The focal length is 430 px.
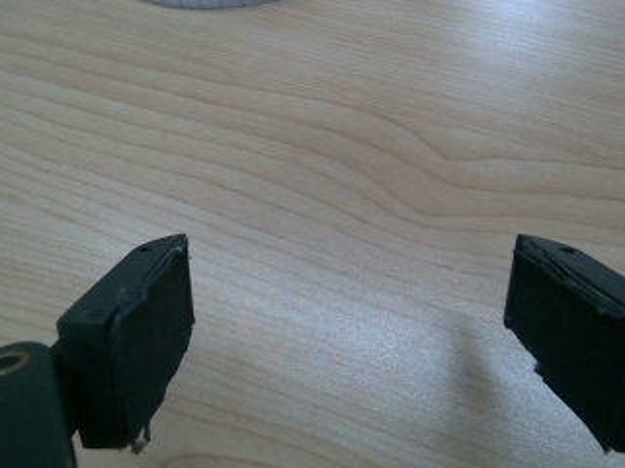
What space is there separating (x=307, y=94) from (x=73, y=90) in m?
0.10

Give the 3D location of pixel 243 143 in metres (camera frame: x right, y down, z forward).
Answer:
(-0.026, -0.034, 0.157)

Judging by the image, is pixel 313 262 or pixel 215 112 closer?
pixel 313 262

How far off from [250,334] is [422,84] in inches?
4.58

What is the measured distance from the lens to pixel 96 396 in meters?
0.07

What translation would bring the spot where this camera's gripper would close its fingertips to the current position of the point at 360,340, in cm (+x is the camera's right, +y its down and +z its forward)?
(0.5, 2.1, 0.7)

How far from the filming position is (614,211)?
0.14 meters

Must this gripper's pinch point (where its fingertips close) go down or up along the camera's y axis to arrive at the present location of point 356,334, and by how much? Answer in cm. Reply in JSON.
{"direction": "down", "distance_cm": 2.0}

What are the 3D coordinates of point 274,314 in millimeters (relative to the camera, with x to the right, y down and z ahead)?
(-11, 24, 125)

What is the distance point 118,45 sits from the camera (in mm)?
190

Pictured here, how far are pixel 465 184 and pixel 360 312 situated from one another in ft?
0.19

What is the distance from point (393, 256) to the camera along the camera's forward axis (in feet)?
0.43

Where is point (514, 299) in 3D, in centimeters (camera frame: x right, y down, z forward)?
(4.4, 1.4, 9.1)

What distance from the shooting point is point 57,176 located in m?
0.15

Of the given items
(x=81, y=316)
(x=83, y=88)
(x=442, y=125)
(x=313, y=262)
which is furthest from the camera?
(x=83, y=88)

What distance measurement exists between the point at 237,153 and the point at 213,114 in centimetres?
2.3

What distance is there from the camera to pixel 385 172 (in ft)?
0.48

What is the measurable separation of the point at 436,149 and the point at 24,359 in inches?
5.26

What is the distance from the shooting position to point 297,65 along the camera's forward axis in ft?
0.58

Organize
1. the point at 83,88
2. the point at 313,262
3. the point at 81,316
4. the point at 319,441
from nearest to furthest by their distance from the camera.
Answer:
the point at 81,316 < the point at 319,441 < the point at 313,262 < the point at 83,88

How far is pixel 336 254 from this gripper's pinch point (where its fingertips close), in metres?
0.02

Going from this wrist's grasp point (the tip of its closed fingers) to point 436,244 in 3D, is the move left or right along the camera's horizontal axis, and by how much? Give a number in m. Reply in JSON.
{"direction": "right", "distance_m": 0.030}

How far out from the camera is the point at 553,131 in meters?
0.15

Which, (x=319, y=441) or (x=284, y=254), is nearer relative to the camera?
(x=319, y=441)

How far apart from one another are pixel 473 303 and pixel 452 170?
0.158 ft

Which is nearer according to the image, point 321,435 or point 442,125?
point 321,435

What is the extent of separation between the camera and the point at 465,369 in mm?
114
